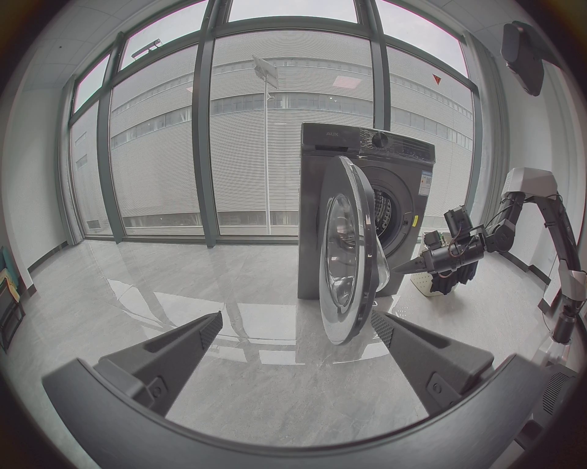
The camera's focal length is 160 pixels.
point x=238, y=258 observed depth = 123.2 centimeters
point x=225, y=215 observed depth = 142.9 centimeters
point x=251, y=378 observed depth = 44.9 centimeters
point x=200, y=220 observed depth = 142.7 centimeters
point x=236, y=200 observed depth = 137.2 centimeters
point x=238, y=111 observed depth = 106.4 centimeters
